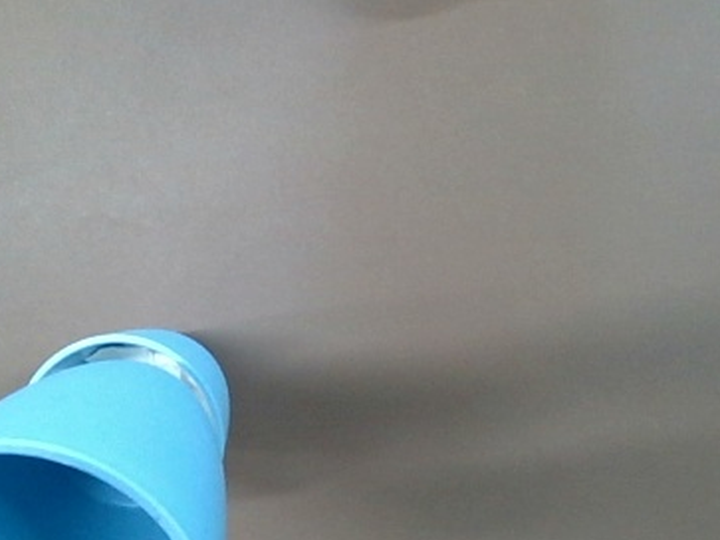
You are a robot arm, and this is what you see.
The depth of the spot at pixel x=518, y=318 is 39 centimeters.
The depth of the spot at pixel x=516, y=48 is 38 centimeters.
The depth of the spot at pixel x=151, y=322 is 38 centimeters.
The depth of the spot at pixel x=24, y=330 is 37 centimeters.
